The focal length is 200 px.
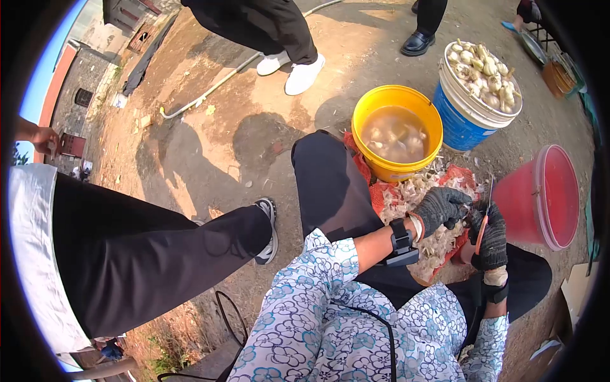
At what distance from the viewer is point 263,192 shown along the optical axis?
2.832ft

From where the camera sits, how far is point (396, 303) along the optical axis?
263 mm

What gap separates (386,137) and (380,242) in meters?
0.417

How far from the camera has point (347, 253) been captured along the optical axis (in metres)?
0.289

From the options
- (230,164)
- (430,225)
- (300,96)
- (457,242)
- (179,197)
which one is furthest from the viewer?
(179,197)

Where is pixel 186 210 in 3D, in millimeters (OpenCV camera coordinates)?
(-791, 99, 1086)

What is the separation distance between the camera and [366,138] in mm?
619

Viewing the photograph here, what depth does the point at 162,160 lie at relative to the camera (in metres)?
1.326

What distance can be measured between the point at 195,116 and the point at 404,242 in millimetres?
1504

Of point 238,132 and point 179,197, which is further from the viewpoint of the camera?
point 179,197

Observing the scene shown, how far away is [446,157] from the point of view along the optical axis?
25.12 inches

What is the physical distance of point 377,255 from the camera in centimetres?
29.5

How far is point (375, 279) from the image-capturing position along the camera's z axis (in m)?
0.320

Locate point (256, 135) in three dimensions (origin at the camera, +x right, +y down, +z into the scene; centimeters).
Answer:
(-26.6, -30.4, 94.9)

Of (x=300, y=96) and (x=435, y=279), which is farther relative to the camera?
(x=300, y=96)

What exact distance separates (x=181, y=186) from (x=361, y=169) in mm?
1164

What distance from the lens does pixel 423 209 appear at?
0.288 metres

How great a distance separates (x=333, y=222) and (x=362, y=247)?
2.54 inches

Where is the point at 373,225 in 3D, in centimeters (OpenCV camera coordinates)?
(11.7, 5.5, 33.8)

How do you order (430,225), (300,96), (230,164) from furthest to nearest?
(230,164), (300,96), (430,225)

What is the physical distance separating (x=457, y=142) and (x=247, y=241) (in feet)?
2.685

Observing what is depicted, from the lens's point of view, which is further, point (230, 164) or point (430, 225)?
point (230, 164)

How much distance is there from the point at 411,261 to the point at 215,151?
3.685 feet
